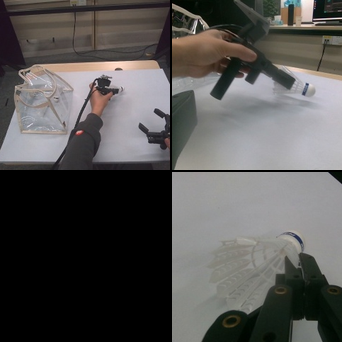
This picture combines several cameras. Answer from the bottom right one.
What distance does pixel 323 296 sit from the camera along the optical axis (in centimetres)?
6.4

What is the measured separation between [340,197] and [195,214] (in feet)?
0.83

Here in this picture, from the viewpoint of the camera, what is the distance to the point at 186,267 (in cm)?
13.4

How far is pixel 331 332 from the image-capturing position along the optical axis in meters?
0.06

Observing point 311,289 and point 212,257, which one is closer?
point 311,289

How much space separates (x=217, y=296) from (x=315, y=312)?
68mm

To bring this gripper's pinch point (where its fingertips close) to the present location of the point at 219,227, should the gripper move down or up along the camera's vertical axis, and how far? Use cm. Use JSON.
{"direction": "up", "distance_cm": 3.7}

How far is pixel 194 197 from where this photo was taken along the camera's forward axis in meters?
0.18

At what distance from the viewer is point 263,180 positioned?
23.5 centimetres

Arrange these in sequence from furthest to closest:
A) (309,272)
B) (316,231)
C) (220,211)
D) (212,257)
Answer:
1. (316,231)
2. (220,211)
3. (212,257)
4. (309,272)

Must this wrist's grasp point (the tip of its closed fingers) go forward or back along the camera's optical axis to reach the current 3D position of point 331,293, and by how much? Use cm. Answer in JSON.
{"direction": "back", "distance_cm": 4.6}

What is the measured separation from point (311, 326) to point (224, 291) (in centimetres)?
8.0

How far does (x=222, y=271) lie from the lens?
119 mm

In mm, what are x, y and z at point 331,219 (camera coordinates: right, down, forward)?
(115, -58, 223)

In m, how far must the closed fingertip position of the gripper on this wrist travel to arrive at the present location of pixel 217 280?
0.06

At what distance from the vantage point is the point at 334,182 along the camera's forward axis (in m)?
0.30

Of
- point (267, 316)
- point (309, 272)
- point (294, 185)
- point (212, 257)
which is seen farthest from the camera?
point (294, 185)

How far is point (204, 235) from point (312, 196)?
187 millimetres

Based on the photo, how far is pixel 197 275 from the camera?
13.2 cm

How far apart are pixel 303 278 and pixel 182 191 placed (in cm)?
16.6

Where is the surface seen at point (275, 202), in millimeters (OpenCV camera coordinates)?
(25, -75, 211)

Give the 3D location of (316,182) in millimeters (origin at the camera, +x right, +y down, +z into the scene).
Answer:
(115, -144, 280)

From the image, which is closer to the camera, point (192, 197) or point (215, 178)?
point (192, 197)

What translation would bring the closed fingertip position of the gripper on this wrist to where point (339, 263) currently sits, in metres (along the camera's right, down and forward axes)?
(0.073, 0.001, 0.066)

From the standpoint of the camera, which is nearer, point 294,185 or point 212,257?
point 212,257

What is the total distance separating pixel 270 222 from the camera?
0.614 ft

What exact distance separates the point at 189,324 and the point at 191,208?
0.11 m
